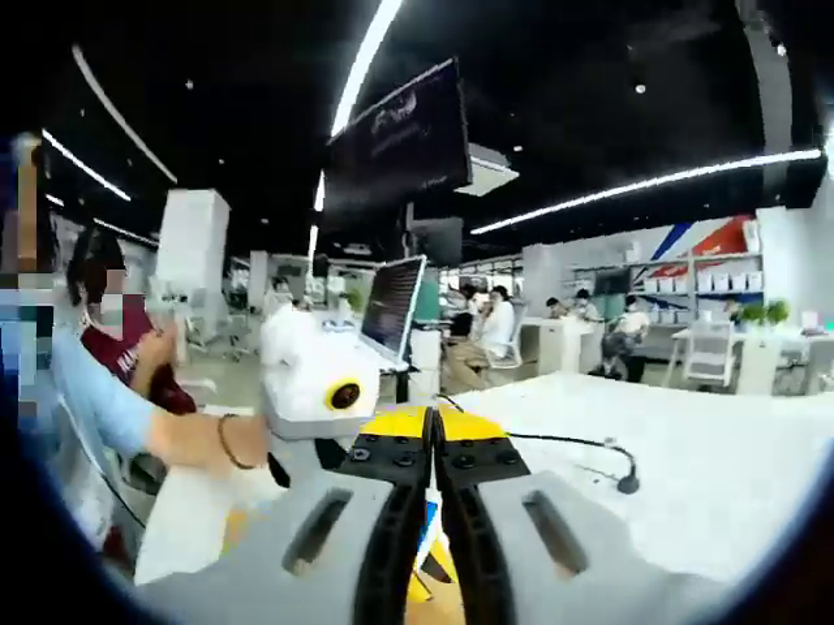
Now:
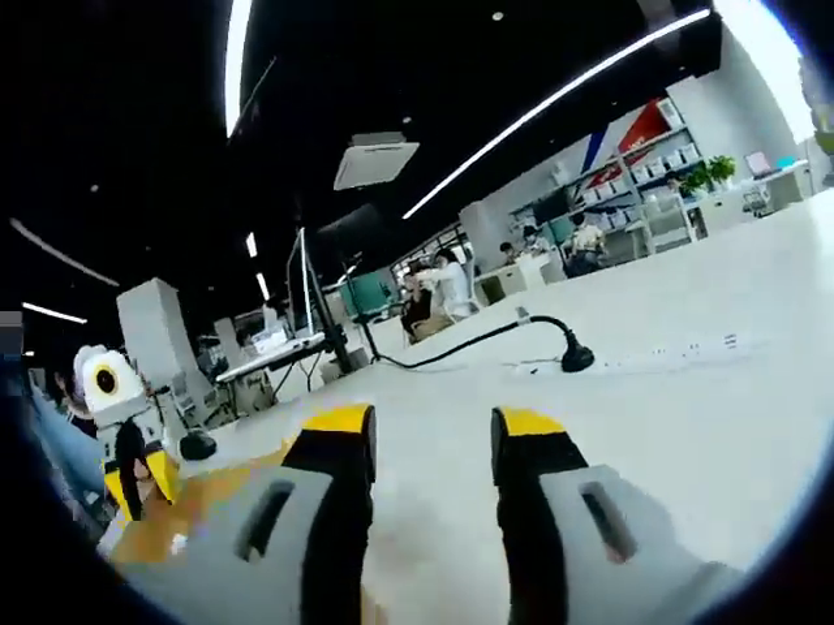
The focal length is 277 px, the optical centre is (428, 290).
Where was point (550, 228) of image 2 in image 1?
[605, 301]
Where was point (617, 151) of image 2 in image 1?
[690, 252]
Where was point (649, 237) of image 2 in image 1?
[690, 350]
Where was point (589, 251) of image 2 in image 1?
[630, 337]
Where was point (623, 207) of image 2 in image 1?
[676, 307]
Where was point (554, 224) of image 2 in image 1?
[609, 299]
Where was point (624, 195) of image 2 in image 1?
[681, 296]
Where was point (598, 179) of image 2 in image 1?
[664, 270]
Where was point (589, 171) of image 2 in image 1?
[659, 260]
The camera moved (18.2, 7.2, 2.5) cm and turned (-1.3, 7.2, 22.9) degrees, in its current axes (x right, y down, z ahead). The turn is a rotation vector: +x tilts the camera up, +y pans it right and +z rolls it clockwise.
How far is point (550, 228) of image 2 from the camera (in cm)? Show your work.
Match in image 1: (605, 301)
Lens distortion: too large to triangulate
Estimated depth ≈ 352.9 cm
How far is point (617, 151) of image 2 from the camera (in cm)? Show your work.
Match in image 1: (690, 252)
Lens distortion: too large to triangulate
Estimated depth ≈ 349.2 cm
